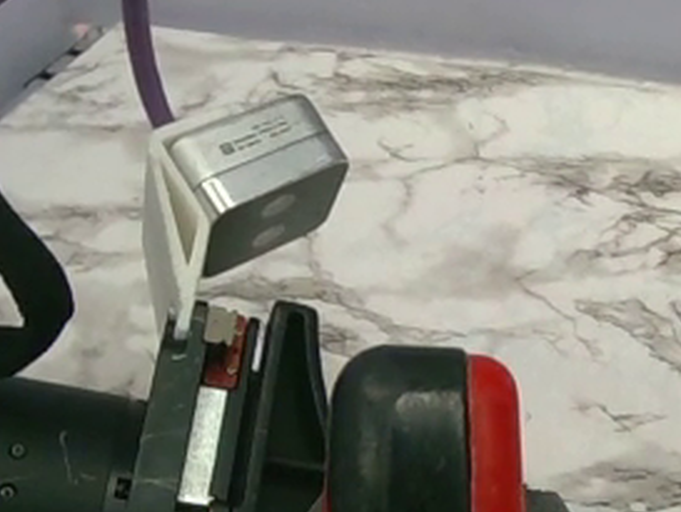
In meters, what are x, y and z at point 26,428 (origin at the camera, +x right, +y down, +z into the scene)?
(-0.068, 0.038, 0.224)

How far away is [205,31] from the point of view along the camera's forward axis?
706 millimetres

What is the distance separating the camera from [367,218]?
0.500 metres

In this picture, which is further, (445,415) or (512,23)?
(512,23)

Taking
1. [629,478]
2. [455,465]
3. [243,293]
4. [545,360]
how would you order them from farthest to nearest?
[243,293] > [545,360] > [629,478] > [455,465]

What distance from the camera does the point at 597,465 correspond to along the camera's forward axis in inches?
13.95

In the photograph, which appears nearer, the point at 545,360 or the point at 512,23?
the point at 545,360

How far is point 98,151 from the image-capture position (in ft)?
1.987

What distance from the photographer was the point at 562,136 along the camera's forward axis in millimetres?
515

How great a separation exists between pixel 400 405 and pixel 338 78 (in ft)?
1.739

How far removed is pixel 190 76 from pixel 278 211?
400 mm

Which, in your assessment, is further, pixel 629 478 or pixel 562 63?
pixel 562 63

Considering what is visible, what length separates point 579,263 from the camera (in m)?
0.440

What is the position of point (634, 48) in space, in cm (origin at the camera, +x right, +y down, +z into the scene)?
(16.2, -11.4, 53.8)

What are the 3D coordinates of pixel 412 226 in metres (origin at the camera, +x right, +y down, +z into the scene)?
(0.036, -0.014, 0.487)

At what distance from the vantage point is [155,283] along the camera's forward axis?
27.2cm

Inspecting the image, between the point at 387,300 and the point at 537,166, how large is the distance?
11.4 cm

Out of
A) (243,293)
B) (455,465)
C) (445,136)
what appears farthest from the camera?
(445,136)

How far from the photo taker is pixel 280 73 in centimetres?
62.6

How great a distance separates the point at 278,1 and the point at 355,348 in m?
0.302

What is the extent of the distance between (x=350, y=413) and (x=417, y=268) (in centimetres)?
37.4

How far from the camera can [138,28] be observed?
28.6 cm

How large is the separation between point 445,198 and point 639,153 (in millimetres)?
101
